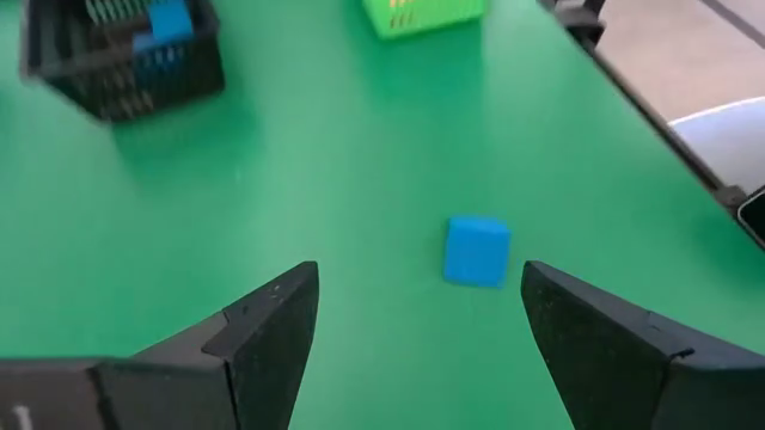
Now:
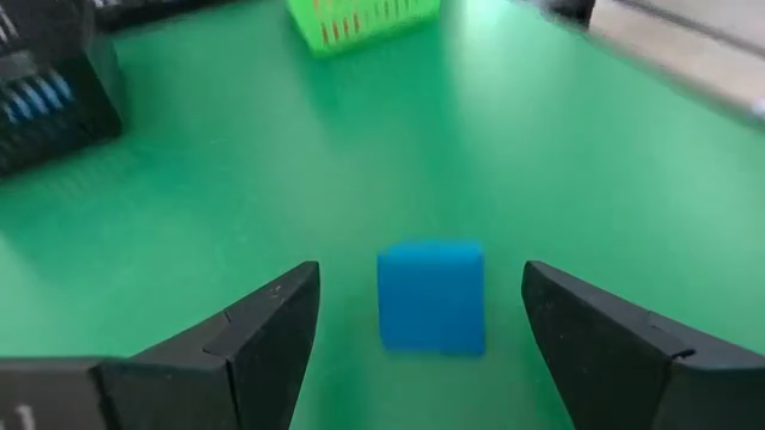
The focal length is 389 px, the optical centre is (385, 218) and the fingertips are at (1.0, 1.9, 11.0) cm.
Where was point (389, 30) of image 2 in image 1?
[444, 24]
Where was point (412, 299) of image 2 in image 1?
[460, 253]
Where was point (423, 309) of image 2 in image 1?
[466, 260]
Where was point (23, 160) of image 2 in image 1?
[142, 108]
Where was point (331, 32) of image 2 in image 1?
[397, 21]
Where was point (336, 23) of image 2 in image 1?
[403, 15]
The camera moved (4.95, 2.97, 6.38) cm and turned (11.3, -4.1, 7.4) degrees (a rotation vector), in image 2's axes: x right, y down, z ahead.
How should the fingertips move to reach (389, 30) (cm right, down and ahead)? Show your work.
Same point in image 1: (444, 24)
Lens distortion: small
Without the rotation = (444, 24) rotated by (-11.3, 4.1, -7.4) degrees = (448, 103)
Disparity in y = 103 − 30 = 73 px
Pixels from centre = 103 − 218 = -115 px
Depth = (focal length × move down − pixels from centre × move ahead) ÷ disparity = (389 × 2.97 − (-115) × 6.38) ÷ 73 = (1155.33 − (-733.7)) ÷ 73 = 1889.03 ÷ 73 = 25.9 cm
Right of the camera ≈ 0.2 cm
Down from the camera ≈ -12.7 cm
From the fingertips = (right, down, depth) − fingertips = (0.2, -12.7, 25.9) − (1.0, 1.9, 11.0) = (-0.8, -14.6, 14.9) cm
Is that point where the fingertips would close? no
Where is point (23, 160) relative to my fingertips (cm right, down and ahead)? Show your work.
Same point in image 1: (142, 108)
Lens distortion: small
Without the rotation = (142, 108) rotated by (-11.3, 4.1, -7.4) degrees = (178, 218)
Disparity in x = 178 − 23 = 155 px
Pixels from centre = 178 − 385 = -207 px
Depth = (focal length × move right − pixels from centre × move ahead) ÷ disparity = (389 × 4.95 − (-207) × 6.38) ÷ 155 = (1925.55 − (-1320.66)) ÷ 155 = 3246.21 ÷ 155 = 20.9 cm
Right of the camera ≈ -19.8 cm
Down from the camera ≈ -3.2 cm
From the fingertips = (right, down, depth) − fingertips = (-19.8, -3.2, 20.9) − (1.0, 1.9, 11.0) = (-20.8, -5.1, 9.9) cm
Is that point where the fingertips would close? no
